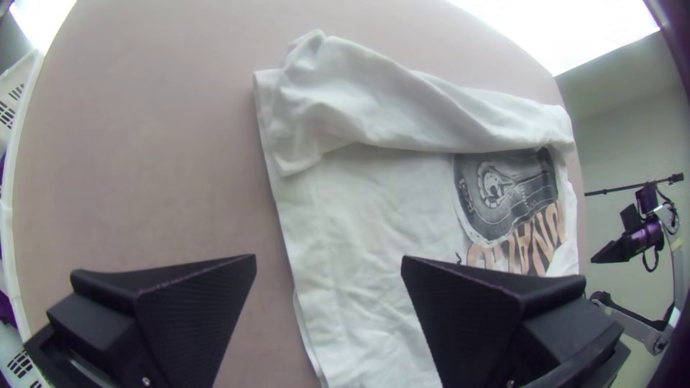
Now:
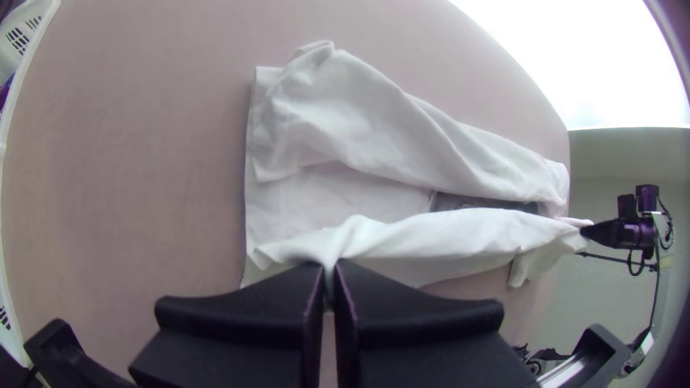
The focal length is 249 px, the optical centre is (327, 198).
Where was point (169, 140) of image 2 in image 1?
[183, 160]
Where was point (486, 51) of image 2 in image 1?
[456, 18]
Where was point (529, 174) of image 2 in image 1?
[532, 120]
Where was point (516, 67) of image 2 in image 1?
[488, 26]
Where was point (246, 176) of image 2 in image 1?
[271, 176]
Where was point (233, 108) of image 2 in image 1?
[241, 115]
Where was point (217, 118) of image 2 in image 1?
[227, 129]
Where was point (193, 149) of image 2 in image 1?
[210, 162]
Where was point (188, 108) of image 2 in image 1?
[196, 125]
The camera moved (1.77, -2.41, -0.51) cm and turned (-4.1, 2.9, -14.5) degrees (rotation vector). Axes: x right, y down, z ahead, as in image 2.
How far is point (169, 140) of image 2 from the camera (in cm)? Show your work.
Match in image 1: (183, 160)
Lens distortion: too large to triangulate
Estimated depth ≈ 16.7 cm
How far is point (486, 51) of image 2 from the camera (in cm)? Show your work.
Match in image 1: (456, 18)
Lens distortion: too large to triangulate
Estimated depth ≈ 30.7 cm
